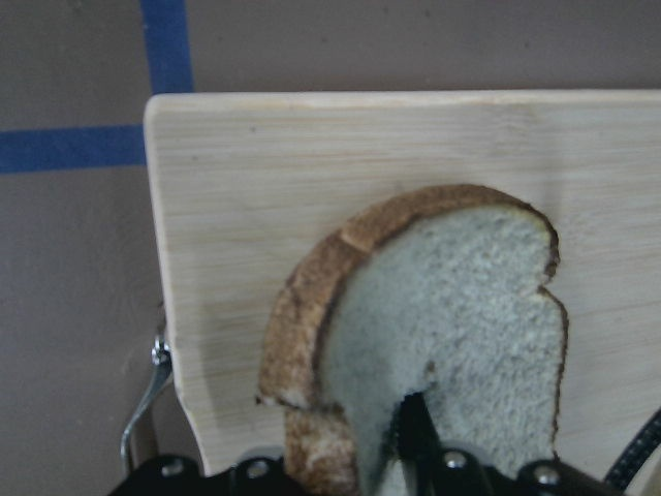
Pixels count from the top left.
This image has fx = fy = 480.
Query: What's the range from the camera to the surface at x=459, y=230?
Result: Around 11.8 centimeters.
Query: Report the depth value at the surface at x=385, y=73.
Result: Roughly 13.0 centimeters from the viewpoint.
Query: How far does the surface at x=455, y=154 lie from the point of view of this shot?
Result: About 13.0 centimeters.
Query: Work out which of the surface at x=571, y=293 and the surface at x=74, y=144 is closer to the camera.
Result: Pretty sure it's the surface at x=74, y=144.
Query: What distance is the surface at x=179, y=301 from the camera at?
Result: Looks like 12.5 centimeters.
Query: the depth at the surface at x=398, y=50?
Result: 12.9 centimeters from the camera.
